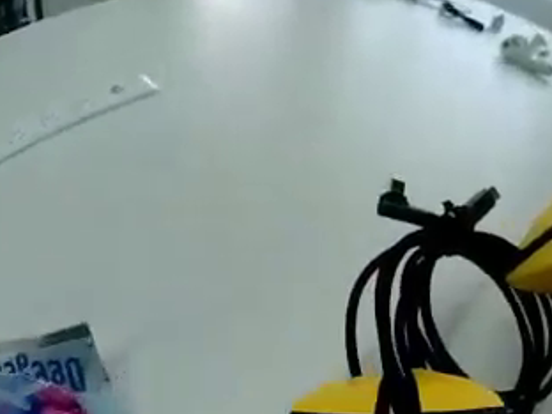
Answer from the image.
**Question:** How far would I have to move to get from the white table @ [225, 168] to the point at [496, 354] in a straight line? (Unit: mm)
**Answer:** 223

**Question:** So how far away from us is the point at [289, 39] in this picture? (Unit: mm)
**Answer:** 520

**Question:** How far off is the white table @ [225, 168] from whoever took this picture? (Unit: mm)
**Answer:** 283

**Question:** I'm trying to figure out if the point at [526, 312] or the point at [216, 202] is closer to the camera. Which?
**Answer:** point at [526, 312]

**Question:** What's the depth to the point at [425, 262]? (Unit: mm)
**Answer:** 153

**Question:** Say which is more distant from the camera: the point at [496, 354] or the point at [271, 246].
**Answer:** point at [271, 246]

**Question:** I'd like the distance from the camera to the point at [257, 372]. (Unit: mm)
**Answer:** 169

